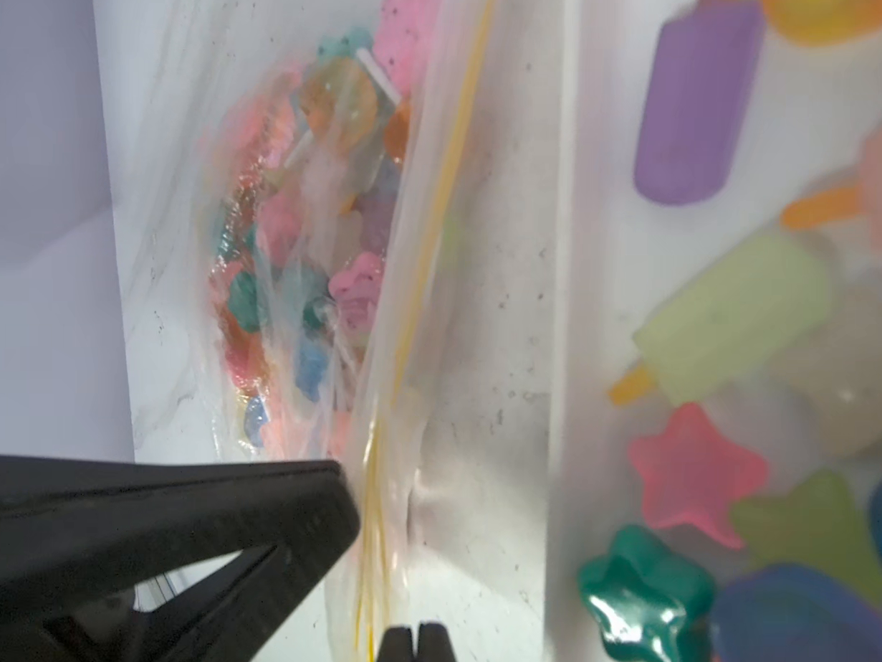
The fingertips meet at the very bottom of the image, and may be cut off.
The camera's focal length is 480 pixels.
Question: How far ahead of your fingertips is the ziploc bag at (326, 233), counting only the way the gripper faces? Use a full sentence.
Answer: The remaining forward travel before the fingers are even with the ziploc bag at (326, 233) is 9.4cm.

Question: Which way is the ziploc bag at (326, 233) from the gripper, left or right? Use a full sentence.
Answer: To bring the tool in line with the ziploc bag at (326, 233), nudge it left.

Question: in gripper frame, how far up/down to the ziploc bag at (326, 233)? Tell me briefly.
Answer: The gripper should go 5.7cm up.

